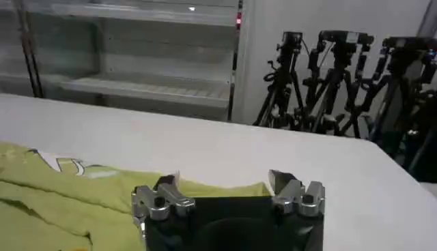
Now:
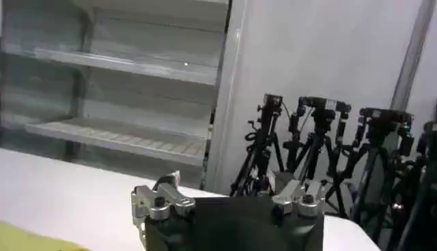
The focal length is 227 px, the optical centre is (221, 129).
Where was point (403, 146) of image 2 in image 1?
[426, 75]
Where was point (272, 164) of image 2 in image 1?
[293, 100]
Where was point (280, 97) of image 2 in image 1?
[300, 34]
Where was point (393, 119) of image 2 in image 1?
[418, 48]
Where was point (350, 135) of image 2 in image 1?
[371, 68]
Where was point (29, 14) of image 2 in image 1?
out of view
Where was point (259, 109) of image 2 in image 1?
[278, 48]
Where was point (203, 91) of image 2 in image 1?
[220, 34]
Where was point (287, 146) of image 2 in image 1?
[307, 83]
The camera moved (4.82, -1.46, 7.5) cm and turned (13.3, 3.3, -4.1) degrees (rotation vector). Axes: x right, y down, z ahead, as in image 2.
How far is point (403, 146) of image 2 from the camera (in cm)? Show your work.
In image 1: (426, 75)
Lens distortion: small
Corrected for the turn = (426, 75) rotated by (-13.3, -3.3, 4.1) degrees = (401, 143)
Parallax in y = 143 - 146 = -3 px, too small to triangulate
Depth by eye ~ 91.4 cm
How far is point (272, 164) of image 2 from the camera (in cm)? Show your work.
In image 1: (293, 100)
Lens distortion: small
Corrected for the turn = (293, 100) rotated by (-13.3, -3.3, 4.1) degrees = (279, 158)
Parallax in x = 279 - 272 = 7 px, too small to triangulate
Depth by eye ~ 136.2 cm
